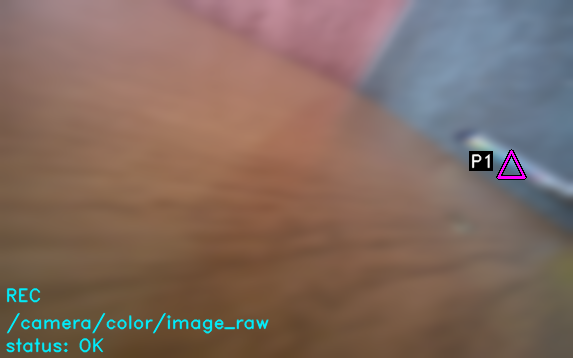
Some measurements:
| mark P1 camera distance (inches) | 6.5 |
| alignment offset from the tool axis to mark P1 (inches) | 7.4 right, 0.8 up |
